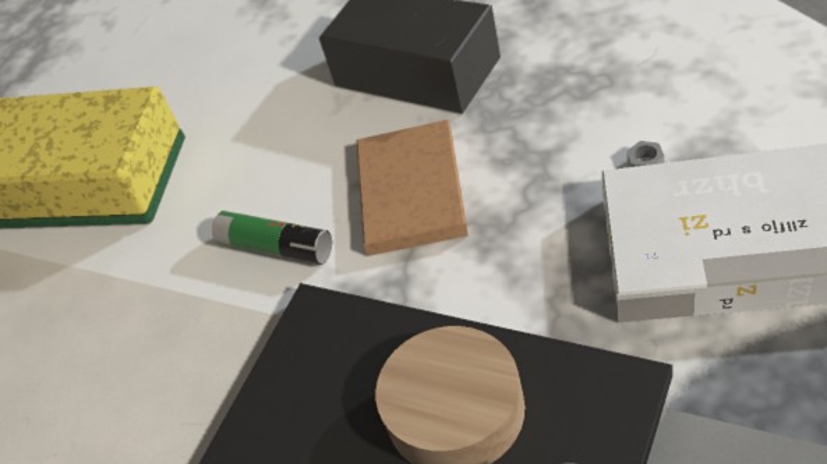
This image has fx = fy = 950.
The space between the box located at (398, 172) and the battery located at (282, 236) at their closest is 13 millimeters.
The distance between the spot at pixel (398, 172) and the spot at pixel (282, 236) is 56 millimeters.
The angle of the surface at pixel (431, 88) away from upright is 0 deg.
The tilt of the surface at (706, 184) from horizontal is 0 deg.
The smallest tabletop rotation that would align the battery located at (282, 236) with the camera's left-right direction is 23 deg.
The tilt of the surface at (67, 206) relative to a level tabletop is 90 deg.
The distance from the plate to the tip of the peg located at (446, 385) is 16 millimeters.
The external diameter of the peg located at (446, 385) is 47 millimeters.
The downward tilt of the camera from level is 48 deg.
